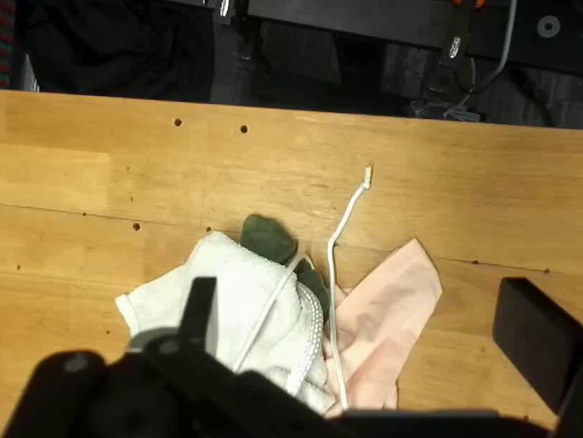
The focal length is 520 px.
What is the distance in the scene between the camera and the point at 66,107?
0.621 metres

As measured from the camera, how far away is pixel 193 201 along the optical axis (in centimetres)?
59.9

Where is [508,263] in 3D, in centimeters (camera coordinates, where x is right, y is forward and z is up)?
(22.1, 54.6, -4.5)

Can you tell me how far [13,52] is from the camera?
1442mm

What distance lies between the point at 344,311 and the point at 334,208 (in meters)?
0.111

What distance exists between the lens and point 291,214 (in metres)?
0.581

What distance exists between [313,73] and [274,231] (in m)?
0.937

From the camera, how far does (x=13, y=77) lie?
1458 millimetres

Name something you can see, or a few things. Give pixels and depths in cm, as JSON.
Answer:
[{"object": "plush turnip toy", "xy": [266, 239], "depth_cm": 57.1}, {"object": "pale peach-beige fabric shirt", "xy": [386, 313], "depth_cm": 53.2}]

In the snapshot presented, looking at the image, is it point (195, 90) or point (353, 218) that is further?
point (195, 90)

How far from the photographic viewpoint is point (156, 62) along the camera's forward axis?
1.435 meters

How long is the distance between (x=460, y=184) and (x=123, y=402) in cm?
49.6

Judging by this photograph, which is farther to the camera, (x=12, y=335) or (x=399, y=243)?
(x=12, y=335)

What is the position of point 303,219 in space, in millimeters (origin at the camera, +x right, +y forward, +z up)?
(13, 579, -1)

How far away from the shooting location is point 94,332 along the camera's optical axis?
625 mm

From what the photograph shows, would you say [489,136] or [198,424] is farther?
[489,136]

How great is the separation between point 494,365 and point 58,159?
0.549 m

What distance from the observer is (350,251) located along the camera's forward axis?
0.572 metres
